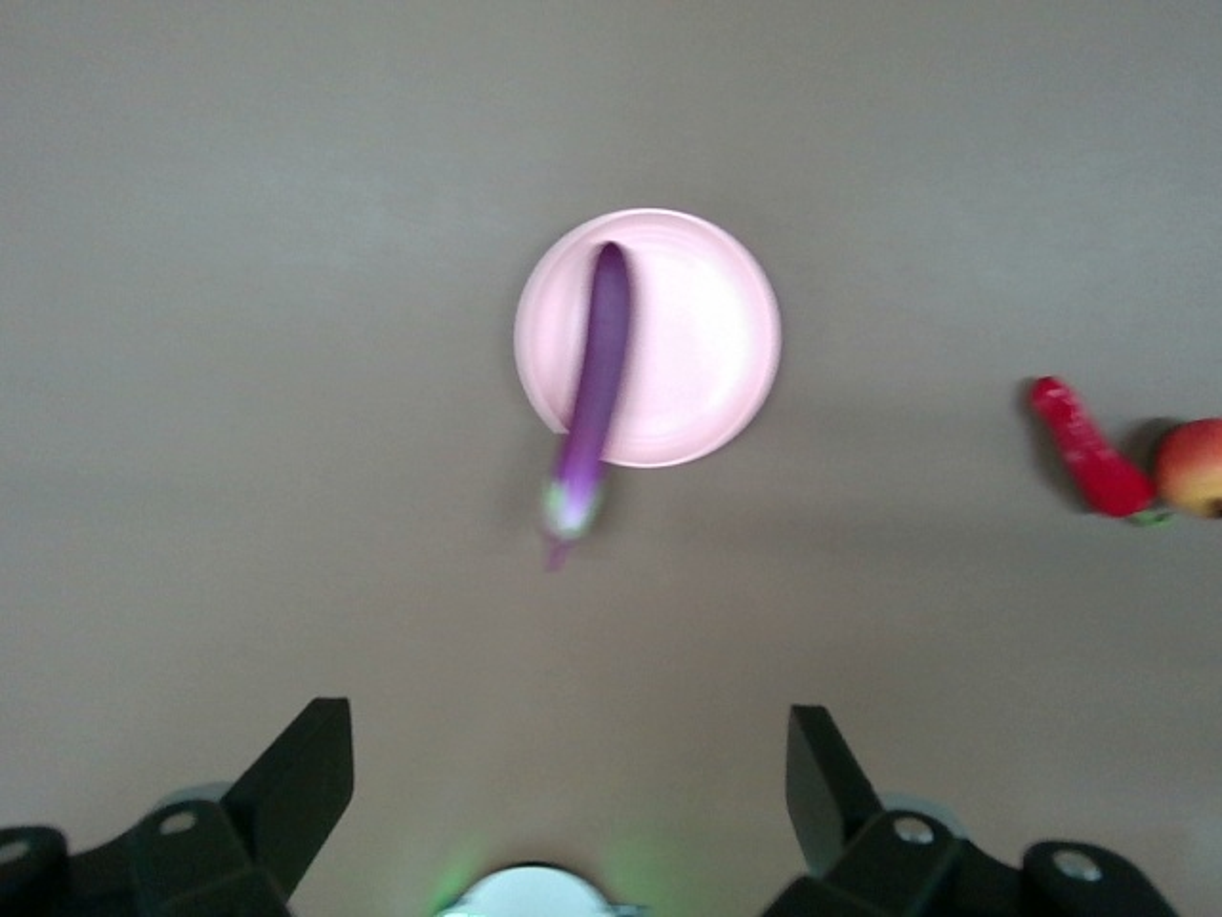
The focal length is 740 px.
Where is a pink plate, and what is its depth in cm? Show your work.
Pixel: (707, 323)
Endpoints: (535, 271), (762, 401)
Apparent span = √((762 - 535)² + (401 - 271)²) = 262 px
Real span ≈ 20.3 cm
Depth = focal length · real span / apparent span = 740 · 20.3 / 262 = 57.3 cm
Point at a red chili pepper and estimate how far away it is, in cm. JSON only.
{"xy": [1114, 486], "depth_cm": 58.0}
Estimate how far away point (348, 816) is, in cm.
69.6
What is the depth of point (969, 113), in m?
0.556
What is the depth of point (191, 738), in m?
0.680
